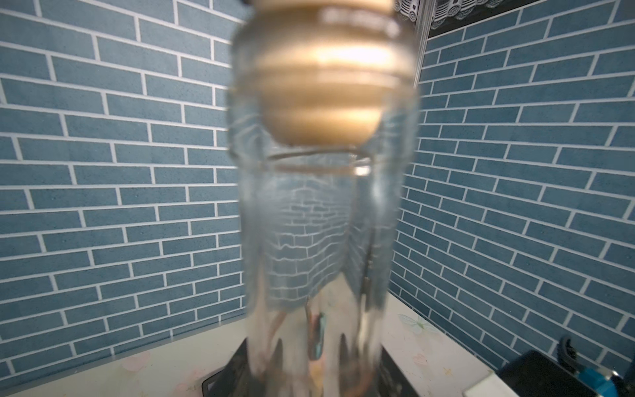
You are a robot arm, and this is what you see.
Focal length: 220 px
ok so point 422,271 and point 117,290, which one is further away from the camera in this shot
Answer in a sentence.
Comparing how far point 422,271 and point 117,290 are from the camera, the farther is point 422,271.
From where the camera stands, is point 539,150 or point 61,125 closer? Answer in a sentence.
Comparing point 539,150 and point 61,125, the smaller distance from the camera belongs to point 61,125.
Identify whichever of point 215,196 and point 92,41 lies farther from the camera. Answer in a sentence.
As for point 215,196 and point 92,41, the farther away is point 215,196.
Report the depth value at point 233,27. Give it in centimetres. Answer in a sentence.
From where the picture was taken, point 233,27 is about 47.3 cm away.
